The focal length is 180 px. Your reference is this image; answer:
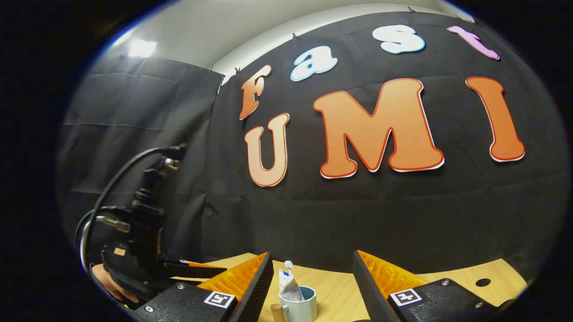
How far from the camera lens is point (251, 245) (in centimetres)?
74.7

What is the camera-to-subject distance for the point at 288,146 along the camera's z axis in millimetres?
635

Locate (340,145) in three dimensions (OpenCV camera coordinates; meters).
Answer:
(0.157, -0.055, 0.491)

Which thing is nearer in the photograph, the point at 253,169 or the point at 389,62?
the point at 389,62

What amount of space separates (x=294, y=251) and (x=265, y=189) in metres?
0.31

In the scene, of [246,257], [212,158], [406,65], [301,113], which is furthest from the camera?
[212,158]

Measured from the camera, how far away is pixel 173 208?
2.652 feet

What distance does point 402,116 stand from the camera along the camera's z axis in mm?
373

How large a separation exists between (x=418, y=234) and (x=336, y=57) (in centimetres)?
73.7

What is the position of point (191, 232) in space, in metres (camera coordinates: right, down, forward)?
(-0.585, 0.449, 0.837)

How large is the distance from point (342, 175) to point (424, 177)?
0.23m

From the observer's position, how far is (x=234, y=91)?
101.4 centimetres

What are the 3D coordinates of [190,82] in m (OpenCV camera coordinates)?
(-0.681, -0.628, 0.946)

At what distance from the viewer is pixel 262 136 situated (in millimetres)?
753

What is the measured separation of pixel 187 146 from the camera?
36.68 inches

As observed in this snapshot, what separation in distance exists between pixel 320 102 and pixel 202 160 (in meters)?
0.79

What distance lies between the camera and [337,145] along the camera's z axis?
0.50m

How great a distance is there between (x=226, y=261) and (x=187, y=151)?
0.72m

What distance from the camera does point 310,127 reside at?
0.58m

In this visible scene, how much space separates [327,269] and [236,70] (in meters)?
1.46

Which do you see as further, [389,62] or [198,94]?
[198,94]

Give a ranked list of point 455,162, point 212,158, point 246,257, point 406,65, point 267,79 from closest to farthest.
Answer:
point 455,162 → point 406,65 → point 246,257 → point 267,79 → point 212,158
